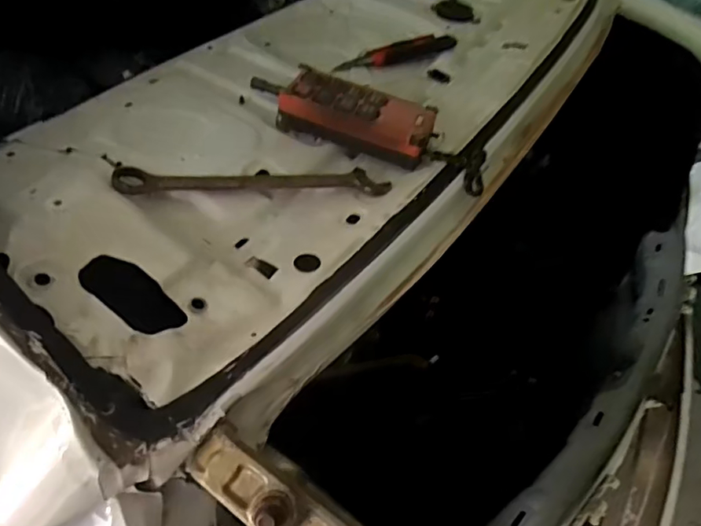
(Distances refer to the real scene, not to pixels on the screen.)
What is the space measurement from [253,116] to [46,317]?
0.31m

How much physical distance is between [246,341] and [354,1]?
2.150 ft

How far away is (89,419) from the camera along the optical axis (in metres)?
0.35

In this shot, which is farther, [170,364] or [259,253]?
[259,253]

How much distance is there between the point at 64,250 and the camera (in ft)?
1.34

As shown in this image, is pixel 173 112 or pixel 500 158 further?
pixel 500 158

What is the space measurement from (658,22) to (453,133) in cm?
73.0

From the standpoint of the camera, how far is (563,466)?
733 mm

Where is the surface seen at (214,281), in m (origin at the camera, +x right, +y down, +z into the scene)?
(-0.112, 0.015, 0.445)

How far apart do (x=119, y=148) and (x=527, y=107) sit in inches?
18.60

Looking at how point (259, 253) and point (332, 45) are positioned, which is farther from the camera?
point (332, 45)

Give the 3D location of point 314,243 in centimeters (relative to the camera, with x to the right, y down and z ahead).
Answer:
(-3.3, -1.8, 50.1)

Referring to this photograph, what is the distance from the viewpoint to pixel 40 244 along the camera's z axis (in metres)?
0.41

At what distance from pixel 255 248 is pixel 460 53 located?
0.50m

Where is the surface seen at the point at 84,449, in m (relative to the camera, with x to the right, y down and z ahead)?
(-0.165, 0.116, 0.334)

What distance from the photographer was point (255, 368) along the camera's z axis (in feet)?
1.32

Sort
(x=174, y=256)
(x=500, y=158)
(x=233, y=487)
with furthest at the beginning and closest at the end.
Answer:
(x=500, y=158)
(x=174, y=256)
(x=233, y=487)

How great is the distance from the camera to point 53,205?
1.452 feet

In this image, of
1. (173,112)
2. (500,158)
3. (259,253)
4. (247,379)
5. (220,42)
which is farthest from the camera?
(220,42)

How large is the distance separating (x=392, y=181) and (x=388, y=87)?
20.7 cm

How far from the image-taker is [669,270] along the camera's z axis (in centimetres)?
100.1

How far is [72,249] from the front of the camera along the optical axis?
0.41 m

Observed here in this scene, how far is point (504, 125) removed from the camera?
628 millimetres
